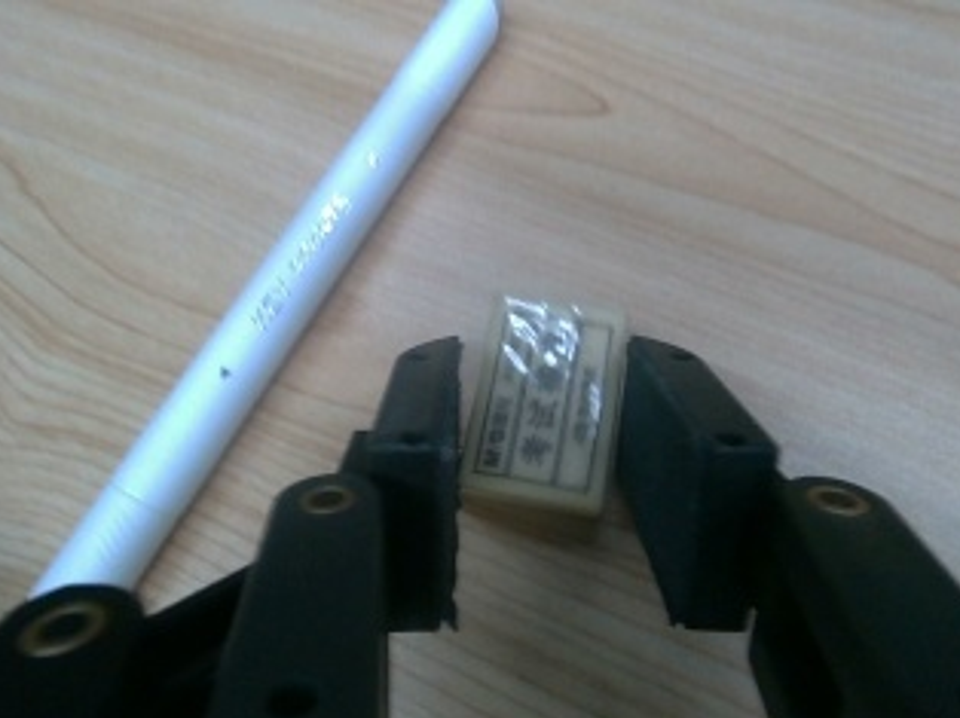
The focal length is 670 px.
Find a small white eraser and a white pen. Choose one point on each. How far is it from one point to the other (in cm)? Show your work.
Small white eraser: at (536, 450), depth: about 9.5 cm
White pen: at (126, 523), depth: about 10.5 cm
Offset across the image: about 6.6 cm
Depth offset = 10.5 - 9.5 = 1.0 cm
Distance = sqrt(offset across the image^2 + depth offset^2) = sqrt(6.6^2 + 1.0^2) = 6.7 cm
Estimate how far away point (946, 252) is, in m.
0.12
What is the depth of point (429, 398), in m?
0.08
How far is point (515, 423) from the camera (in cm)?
9.8
